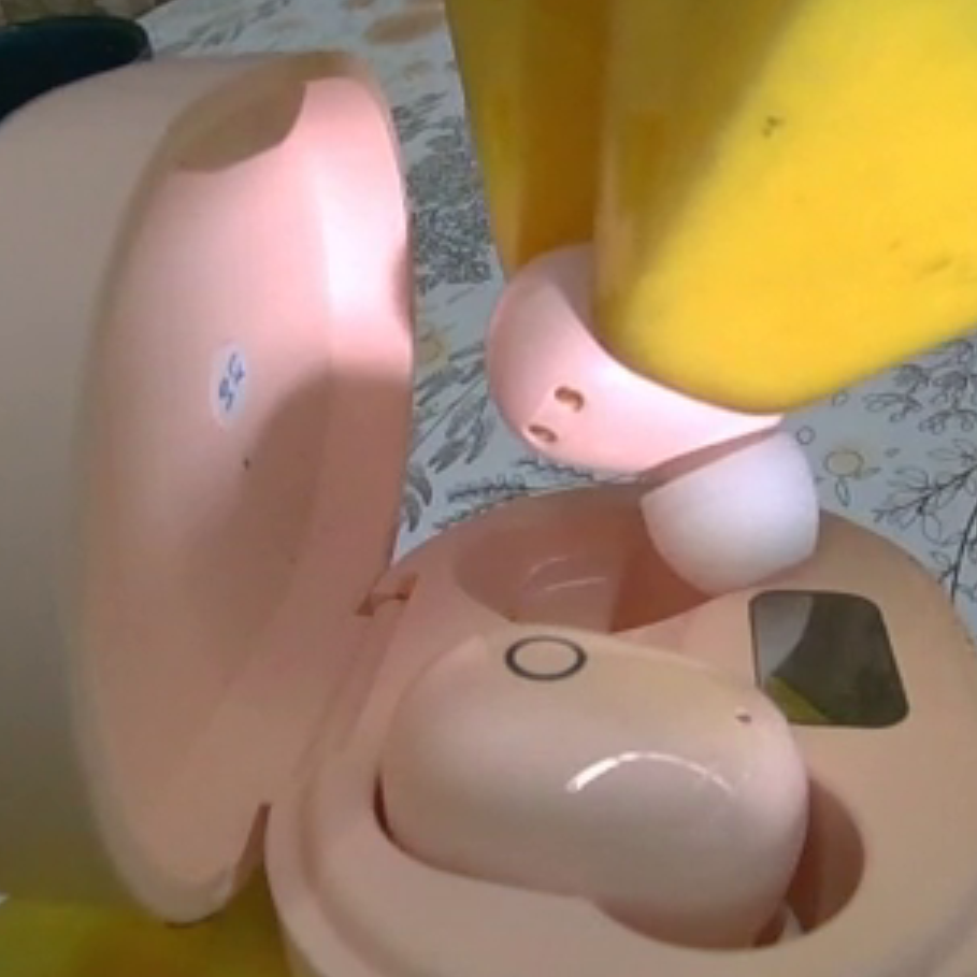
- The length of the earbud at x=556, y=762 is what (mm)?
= 20
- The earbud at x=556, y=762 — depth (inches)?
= 2
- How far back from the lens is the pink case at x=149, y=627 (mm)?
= 63
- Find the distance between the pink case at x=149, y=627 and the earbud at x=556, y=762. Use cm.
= 2
